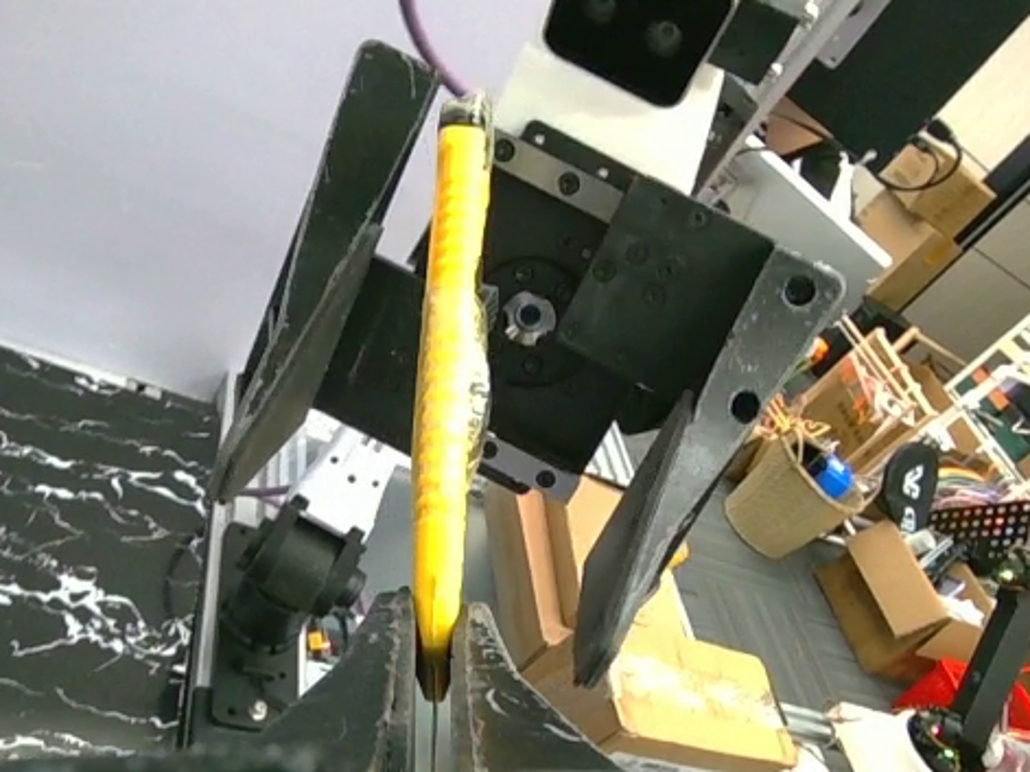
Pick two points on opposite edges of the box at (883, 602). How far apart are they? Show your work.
Real size ≈ 47.7 cm
Edges: (844, 556), (935, 662)
Size in pixels = √((935 - 844)² + (662 - 556)²) = 140 px
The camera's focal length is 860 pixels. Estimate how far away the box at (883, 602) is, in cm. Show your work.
Distance from the camera = focal length × real size / size in pixels = 860 × 47.7 / 140 = 293.0 cm
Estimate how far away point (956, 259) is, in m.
4.120
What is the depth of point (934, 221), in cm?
396.1
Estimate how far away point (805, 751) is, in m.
0.993
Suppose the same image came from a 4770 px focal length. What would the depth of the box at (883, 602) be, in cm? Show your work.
Distance from the camera = focal length × real size / size in pixels = 4770 × 47.7 / 140 = 1625.2 cm
